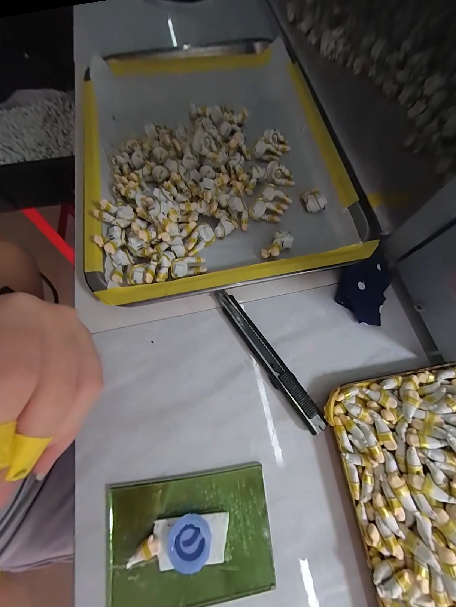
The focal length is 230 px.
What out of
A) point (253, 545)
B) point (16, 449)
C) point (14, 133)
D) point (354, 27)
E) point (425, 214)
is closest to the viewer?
point (16, 449)

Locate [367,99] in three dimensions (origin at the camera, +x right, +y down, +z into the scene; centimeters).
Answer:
(17.1, -25.1, 28.2)

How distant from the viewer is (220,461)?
0.547 feet

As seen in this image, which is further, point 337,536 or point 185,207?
point 185,207

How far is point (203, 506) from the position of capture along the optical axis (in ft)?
0.50

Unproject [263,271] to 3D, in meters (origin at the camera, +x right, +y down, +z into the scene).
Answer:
(0.030, -0.027, 0.194)

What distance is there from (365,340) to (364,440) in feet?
0.25

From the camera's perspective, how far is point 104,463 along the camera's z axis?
0.17 metres

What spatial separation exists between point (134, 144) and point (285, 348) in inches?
10.08

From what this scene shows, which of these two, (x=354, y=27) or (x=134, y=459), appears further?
(x=354, y=27)

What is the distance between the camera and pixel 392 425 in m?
0.16

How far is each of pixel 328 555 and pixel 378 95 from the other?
0.45m

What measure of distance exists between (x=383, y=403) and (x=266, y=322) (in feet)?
0.34

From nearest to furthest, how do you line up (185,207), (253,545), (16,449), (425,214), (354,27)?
(16,449) < (253,545) < (425,214) < (185,207) < (354,27)

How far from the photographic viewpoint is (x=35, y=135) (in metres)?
0.62

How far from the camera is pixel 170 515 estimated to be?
5.96 inches

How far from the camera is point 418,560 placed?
130mm

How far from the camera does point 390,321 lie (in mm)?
198

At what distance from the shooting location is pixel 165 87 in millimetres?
296

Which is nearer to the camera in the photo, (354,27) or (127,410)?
(127,410)

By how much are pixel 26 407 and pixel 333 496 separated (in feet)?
0.63

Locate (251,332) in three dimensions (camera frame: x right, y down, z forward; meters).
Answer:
(0.019, 0.024, 0.192)
